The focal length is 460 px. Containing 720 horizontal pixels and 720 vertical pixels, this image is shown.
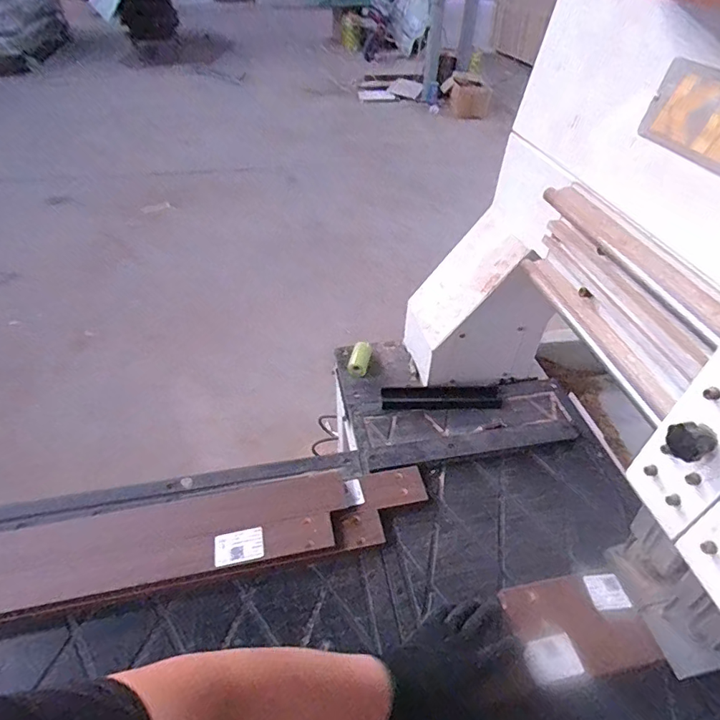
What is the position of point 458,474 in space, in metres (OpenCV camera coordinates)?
(0.151, 0.175, 0.712)

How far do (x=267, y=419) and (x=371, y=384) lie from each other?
1111 mm

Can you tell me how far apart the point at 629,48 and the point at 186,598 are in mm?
791

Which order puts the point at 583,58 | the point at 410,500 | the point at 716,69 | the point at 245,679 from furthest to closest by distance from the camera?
the point at 410,500
the point at 583,58
the point at 716,69
the point at 245,679

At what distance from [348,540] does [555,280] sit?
17.00 inches

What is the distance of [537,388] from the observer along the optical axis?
2.772 ft

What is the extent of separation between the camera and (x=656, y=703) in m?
0.503

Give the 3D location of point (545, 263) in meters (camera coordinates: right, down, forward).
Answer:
(0.244, -0.127, 0.608)

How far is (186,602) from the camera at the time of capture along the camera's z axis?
1.879 feet

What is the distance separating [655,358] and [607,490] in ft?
1.024

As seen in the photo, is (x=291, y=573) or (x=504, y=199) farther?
(x=504, y=199)

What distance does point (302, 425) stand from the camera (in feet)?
6.030

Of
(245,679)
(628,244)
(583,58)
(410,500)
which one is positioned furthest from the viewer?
(410,500)

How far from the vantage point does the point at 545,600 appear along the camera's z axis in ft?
1.871

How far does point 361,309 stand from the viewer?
210.4 centimetres

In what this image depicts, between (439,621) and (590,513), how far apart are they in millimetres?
303

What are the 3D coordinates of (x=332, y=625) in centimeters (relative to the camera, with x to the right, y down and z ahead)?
(-3.4, 32.5, 56.7)

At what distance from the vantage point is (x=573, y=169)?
1.841 feet

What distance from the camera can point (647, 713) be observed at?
498 millimetres

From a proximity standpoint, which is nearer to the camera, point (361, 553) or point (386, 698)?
point (386, 698)

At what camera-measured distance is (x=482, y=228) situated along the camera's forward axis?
29.92 inches

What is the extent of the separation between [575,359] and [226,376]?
4.433ft
